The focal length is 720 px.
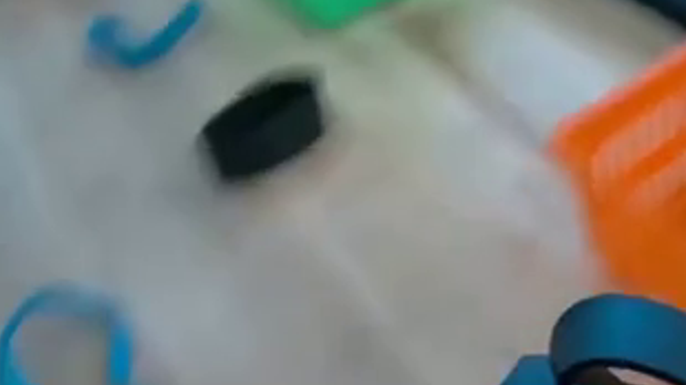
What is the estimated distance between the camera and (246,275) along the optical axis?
26.5 centimetres

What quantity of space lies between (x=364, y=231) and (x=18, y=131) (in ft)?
0.57

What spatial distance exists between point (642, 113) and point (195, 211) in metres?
0.17

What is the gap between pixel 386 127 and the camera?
0.30 metres

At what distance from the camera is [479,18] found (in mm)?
342

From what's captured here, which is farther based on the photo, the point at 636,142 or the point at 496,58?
the point at 496,58

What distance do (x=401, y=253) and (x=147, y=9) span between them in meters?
0.22

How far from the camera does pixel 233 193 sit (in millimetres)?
295

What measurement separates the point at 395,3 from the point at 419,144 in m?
0.10

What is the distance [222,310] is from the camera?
0.26 meters

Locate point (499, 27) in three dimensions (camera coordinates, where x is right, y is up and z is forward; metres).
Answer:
(0.073, 0.076, 0.334)

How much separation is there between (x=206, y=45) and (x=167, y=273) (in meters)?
0.14

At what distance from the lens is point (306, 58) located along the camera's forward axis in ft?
1.14

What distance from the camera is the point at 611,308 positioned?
4.03 inches

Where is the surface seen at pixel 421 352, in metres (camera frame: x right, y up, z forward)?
(0.025, -0.051, 0.225)

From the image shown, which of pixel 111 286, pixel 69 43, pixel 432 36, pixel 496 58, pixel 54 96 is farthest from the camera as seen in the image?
pixel 69 43

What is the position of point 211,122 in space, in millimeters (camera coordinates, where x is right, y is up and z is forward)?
(-49, 26, 299)

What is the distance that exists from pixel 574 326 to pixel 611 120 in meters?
0.12

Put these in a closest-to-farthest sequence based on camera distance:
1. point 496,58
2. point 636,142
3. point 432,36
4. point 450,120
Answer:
point 636,142, point 450,120, point 496,58, point 432,36

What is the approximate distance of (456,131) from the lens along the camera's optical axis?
0.957ft

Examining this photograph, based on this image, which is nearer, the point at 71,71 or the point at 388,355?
the point at 388,355

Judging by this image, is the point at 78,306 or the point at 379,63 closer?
the point at 78,306

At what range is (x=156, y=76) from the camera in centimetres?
36.1
